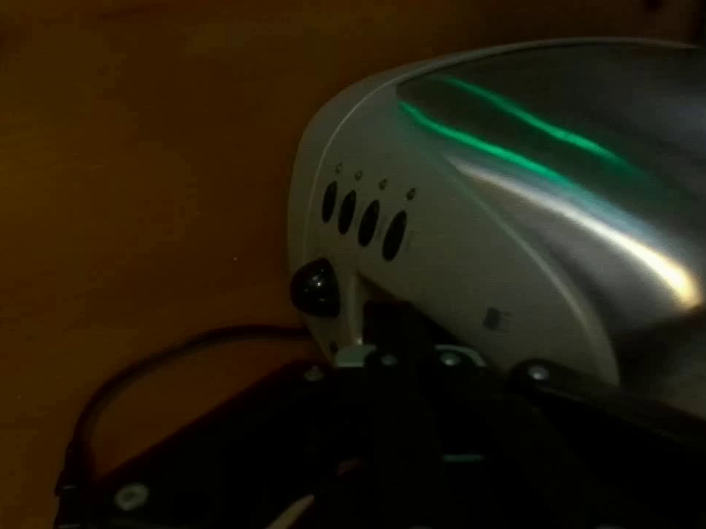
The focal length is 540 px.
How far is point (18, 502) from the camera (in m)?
0.289
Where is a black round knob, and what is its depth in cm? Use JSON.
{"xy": [317, 286], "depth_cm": 21.2}
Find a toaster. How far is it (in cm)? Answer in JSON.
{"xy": [453, 265], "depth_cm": 15.7}
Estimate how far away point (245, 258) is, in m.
0.277
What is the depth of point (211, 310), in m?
0.282
